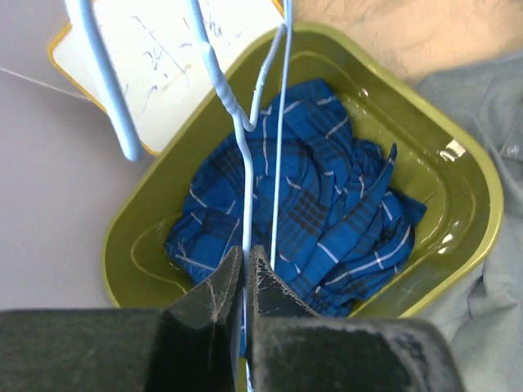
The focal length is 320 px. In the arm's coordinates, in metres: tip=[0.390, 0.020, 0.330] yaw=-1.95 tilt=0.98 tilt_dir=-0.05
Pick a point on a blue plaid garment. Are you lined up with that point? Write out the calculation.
Blue plaid garment: pixel (346, 226)
Spot straight below the gripper: (345, 234)
Error right in the picture ≈ 0.002 m
Error up in the picture ≈ 0.009 m
Picture right, in the arm's axes = (cos(yaw), sin(yaw)) = (cos(-1.95), sin(-1.95)) = (-0.370, -0.929)
Picture up, in the arm's axes = (-sin(yaw), cos(yaw)) = (0.929, -0.370)
Move = error right × picture right + error up × picture up = 0.002 × (-0.370, -0.929) + 0.009 × (0.929, -0.370) = (0.008, -0.005) m
Goal = tip + move = (0.390, 0.020) + (0.008, -0.005) = (0.398, 0.015) m
Length of the move = √(0.008² + (-0.005)²) = 0.009 m
Lined up (within 0.02 m)? 0.009 < 0.02, so yes
